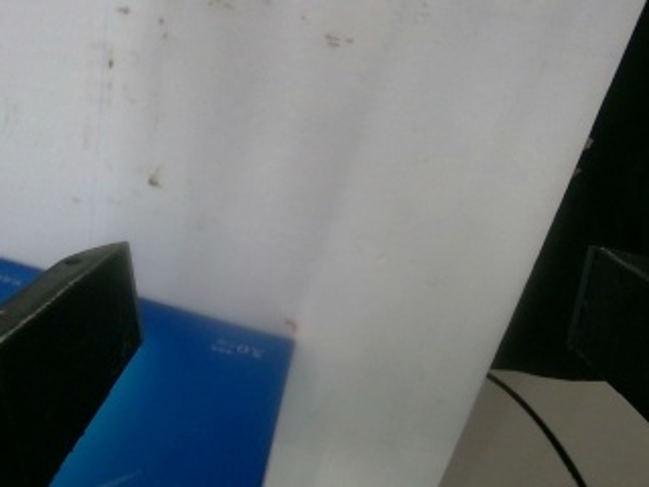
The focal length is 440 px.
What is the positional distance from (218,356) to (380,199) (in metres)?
0.144

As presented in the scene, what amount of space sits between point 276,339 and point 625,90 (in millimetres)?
328

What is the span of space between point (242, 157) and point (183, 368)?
13.5 cm

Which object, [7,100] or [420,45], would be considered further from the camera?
[7,100]

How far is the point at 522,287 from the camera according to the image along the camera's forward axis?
0.302 meters

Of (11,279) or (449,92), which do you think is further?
(11,279)

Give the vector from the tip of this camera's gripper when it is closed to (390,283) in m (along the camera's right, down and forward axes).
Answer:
(0.039, 0.020, 0.190)

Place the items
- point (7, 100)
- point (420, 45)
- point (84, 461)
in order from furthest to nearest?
point (7, 100), point (420, 45), point (84, 461)

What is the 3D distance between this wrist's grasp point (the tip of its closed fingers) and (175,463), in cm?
14.3

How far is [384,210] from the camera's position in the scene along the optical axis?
0.288 metres

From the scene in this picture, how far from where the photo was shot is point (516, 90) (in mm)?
262

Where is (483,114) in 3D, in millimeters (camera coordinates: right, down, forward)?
(96, -78, 267)

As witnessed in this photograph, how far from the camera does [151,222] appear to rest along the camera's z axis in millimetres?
298

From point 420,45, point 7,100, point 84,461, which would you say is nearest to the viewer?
point 84,461

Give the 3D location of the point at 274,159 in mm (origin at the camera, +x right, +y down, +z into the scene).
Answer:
(-32, -54, 281)

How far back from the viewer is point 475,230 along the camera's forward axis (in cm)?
29.0

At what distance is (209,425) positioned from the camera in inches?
8.75

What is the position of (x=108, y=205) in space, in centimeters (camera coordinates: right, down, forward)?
(-14.8, -2.6, 29.6)

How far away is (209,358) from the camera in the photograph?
27.2 centimetres

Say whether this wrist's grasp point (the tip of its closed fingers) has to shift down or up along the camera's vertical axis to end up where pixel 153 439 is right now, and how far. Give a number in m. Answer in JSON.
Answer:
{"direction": "down", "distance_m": 0.085}

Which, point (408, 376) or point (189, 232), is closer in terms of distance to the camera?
point (189, 232)

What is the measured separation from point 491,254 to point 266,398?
17.1 centimetres

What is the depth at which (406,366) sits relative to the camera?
323 mm

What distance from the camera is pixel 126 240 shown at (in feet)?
0.993

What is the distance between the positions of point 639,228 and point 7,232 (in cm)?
50.1

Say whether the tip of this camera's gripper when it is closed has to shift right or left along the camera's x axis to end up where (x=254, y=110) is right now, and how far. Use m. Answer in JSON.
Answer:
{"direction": "left", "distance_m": 0.050}

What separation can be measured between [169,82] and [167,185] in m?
0.065
